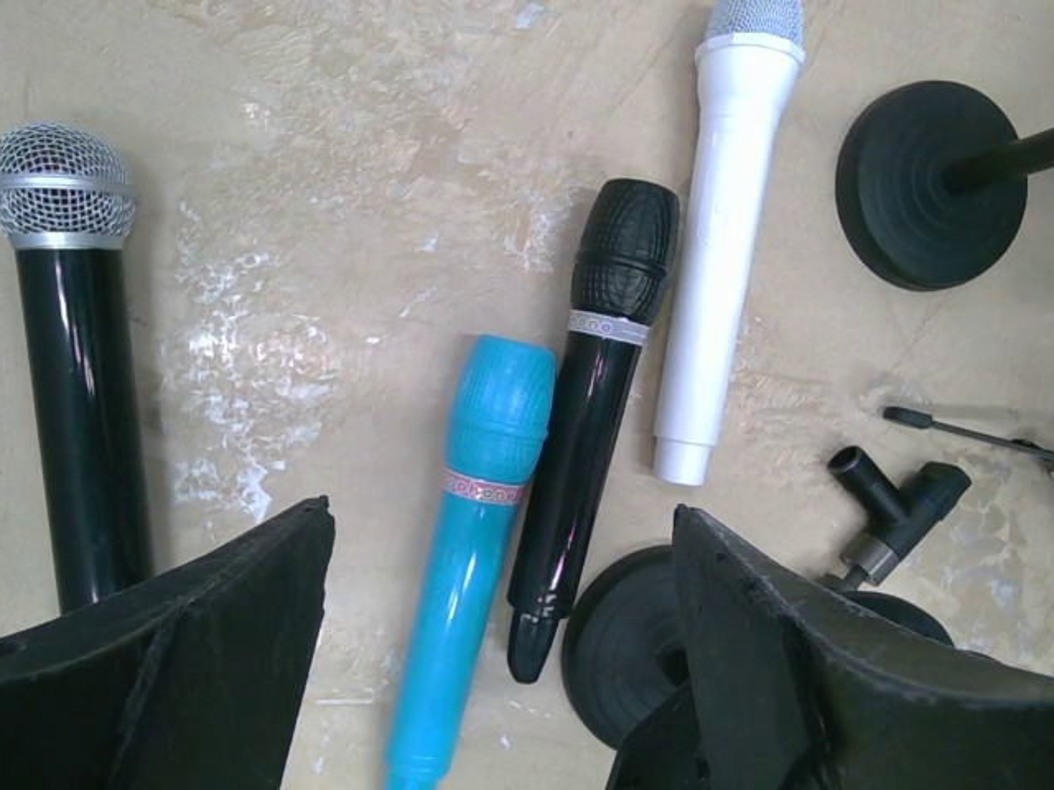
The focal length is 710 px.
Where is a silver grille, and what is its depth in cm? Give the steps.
Position in the image: (56, 185)
Edges: (56, 123), (58, 245)
Apparent span = √((58 − 56)² + (245 − 123)²) = 122 px
Actual span ≈ 4.5 cm
Depth = focal length × actual span ÷ apparent span = 710 × 4.5 ÷ 122 = 26.2 cm
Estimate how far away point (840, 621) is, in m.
0.087
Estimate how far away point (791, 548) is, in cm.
37.9
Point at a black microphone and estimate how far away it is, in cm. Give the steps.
Position in the image: (624, 255)
Edges: (514, 678), (644, 182)
Apparent span = √((644 − 514)² + (678 − 182)²) = 513 px
Actual span ≈ 23.3 cm
Depth = focal length × actual span ÷ apparent span = 710 × 23.3 ÷ 513 = 32.2 cm
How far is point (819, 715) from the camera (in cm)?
7.3
